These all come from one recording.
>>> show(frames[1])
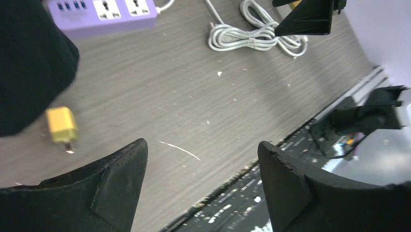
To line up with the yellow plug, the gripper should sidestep left.
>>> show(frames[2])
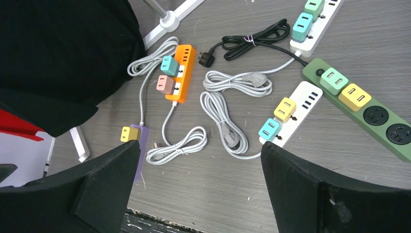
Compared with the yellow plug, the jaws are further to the left in the image.
